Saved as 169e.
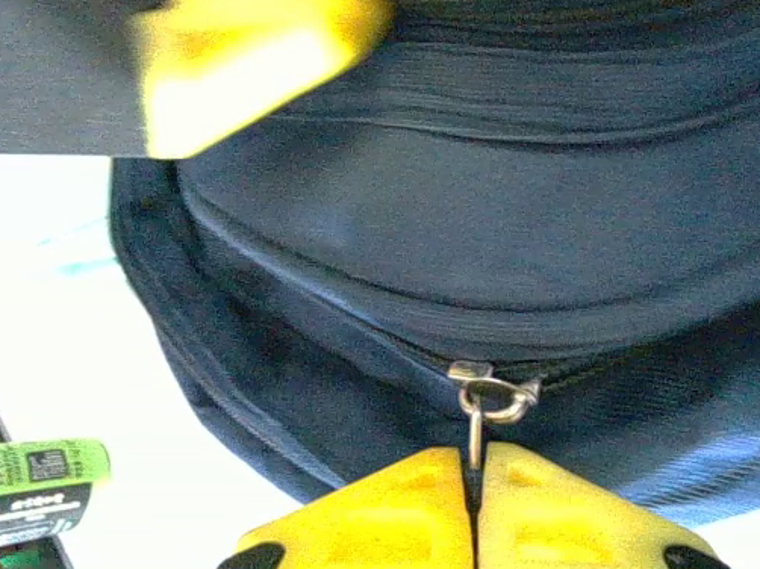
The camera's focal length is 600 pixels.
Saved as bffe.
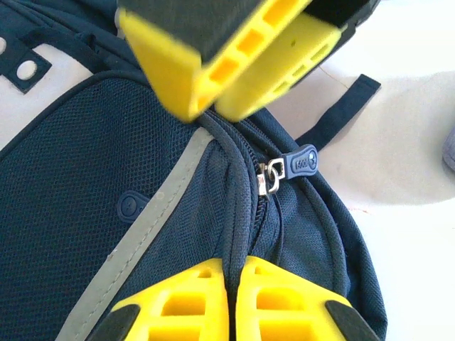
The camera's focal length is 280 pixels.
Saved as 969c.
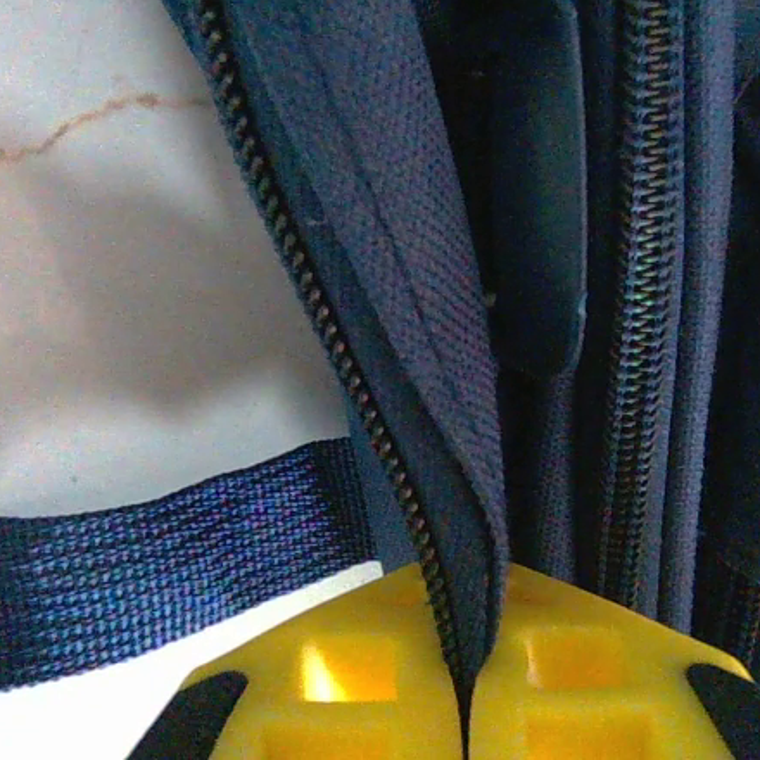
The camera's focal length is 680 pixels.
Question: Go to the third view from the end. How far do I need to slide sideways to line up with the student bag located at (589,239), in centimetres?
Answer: Close to 1.8 centimeters to the right.

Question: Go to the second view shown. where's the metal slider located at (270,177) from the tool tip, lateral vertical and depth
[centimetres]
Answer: 1.5 centimeters to the right, 2.1 centimeters up and 2.9 centimeters forward, relative to the hand.

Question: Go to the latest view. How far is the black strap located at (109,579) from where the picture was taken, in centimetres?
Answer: Depth: 9.6 centimeters.

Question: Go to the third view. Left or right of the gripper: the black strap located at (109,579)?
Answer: Easy: left.

